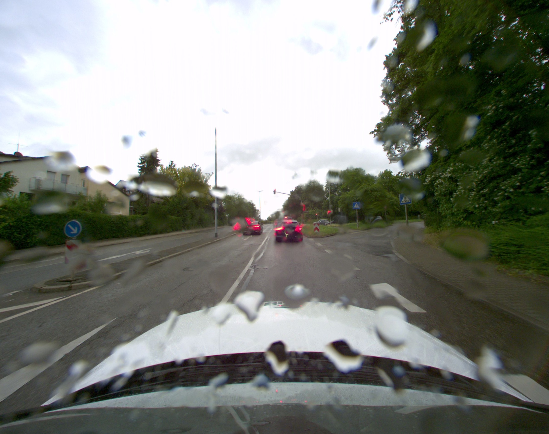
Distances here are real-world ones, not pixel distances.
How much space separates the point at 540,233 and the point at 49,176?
124 feet

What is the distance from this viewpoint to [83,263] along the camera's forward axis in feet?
18.6

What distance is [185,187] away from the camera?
3589 centimetres

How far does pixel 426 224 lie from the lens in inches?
577

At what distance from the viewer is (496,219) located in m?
7.07

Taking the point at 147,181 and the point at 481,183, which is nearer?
the point at 481,183

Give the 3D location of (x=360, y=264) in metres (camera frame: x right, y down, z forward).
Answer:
(2.91, 1.58, 7.29)

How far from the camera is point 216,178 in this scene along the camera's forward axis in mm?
18981

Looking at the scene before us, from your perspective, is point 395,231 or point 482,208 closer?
point 482,208

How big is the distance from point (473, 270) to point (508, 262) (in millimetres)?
904

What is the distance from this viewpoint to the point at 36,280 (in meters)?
5.22

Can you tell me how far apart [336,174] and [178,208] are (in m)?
43.9

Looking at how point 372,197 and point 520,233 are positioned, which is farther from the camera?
point 372,197

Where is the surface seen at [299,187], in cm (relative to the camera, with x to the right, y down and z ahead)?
(886, -1013, 7748)

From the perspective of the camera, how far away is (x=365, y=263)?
24.1 feet

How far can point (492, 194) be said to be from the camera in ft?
20.8

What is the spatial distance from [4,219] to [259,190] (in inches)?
2230

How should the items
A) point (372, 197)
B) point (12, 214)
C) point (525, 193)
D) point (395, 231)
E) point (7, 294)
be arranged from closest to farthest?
1. point (7, 294)
2. point (525, 193)
3. point (12, 214)
4. point (395, 231)
5. point (372, 197)

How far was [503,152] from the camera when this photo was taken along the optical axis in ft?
19.9

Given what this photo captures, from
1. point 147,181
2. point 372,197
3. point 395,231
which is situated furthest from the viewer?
point 147,181

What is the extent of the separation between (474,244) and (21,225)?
20737mm

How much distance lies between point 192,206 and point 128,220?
52.4ft

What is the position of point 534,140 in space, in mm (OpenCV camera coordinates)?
(6582, -1906, 5390)
